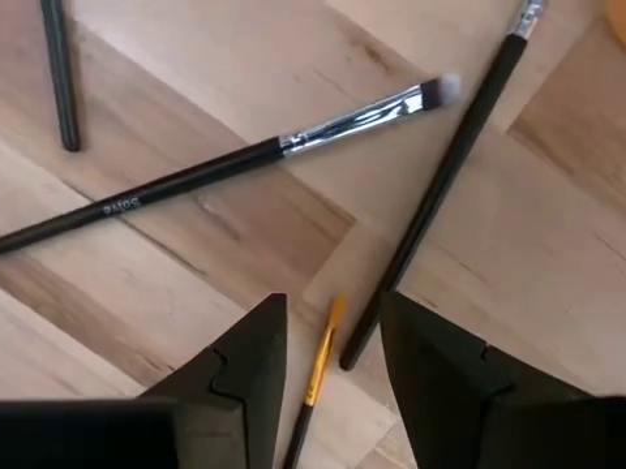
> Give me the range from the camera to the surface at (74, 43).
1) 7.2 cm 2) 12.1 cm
2)
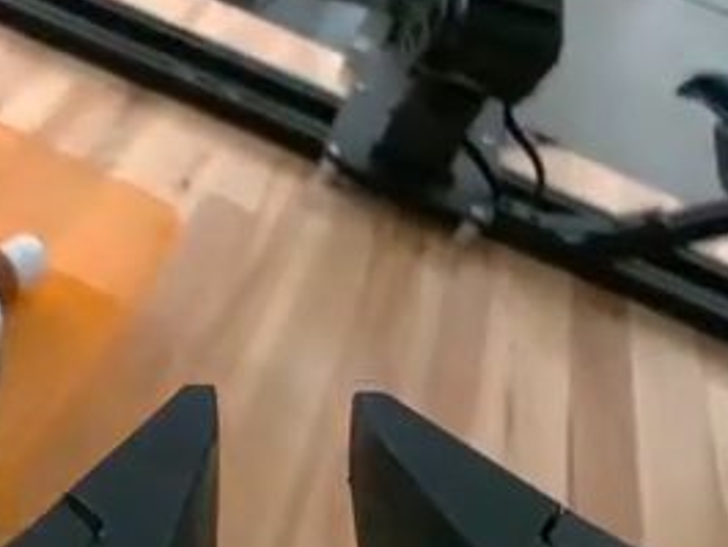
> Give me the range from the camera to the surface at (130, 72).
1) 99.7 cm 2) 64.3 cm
2)
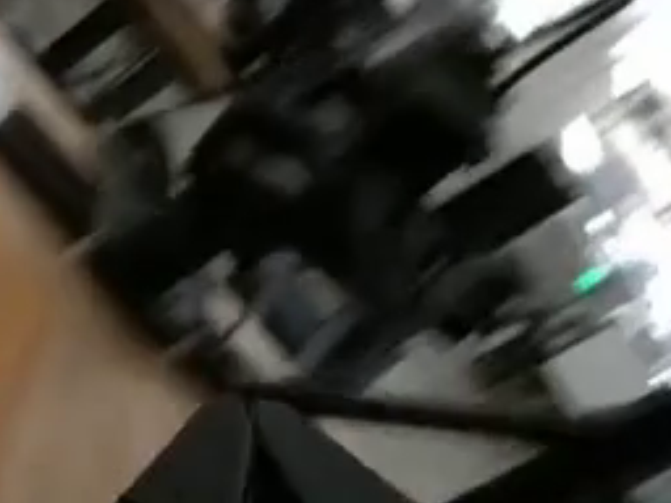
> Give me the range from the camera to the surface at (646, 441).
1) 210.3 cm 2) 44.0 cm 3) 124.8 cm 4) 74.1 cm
4)
